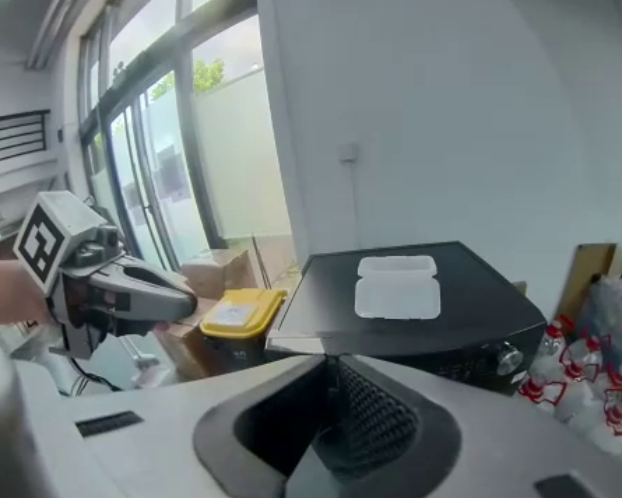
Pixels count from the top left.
In the actual world, the spot at pixel 305,241 is how far from the round silver knob at pixel 508,363? Reply in plain English.
Just about 109.1 cm.

Give me the direct distance from the spot at pixel 182,192 to the spot at pixel 264,274. Reply in plain English.
They're about 117.1 cm apart.

Seen from the camera, which is farther off, the round silver knob at pixel 508,363 or the spot at pixel 305,241? Reply in plain English.
That's the spot at pixel 305,241.

Please tell me whether the spot at pixel 264,274 or the spot at pixel 337,154 is farther from the camera. Reply in plain English.
I think the spot at pixel 264,274.

Could you estimate how far the spot at pixel 354,56 is from the camera? Reply in plain English.
79.6 cm.

Find the depth of the spot at pixel 382,190. Reply in plain English.
Its depth is about 100.8 cm.

In this picture, how far from the camera is the spot at pixel 213,223? Reply in plain English.
It's roughly 184.1 cm from the lens.

Camera-to-spot at pixel 182,192 range? Reply in plain English.
About 188.0 cm from the camera.

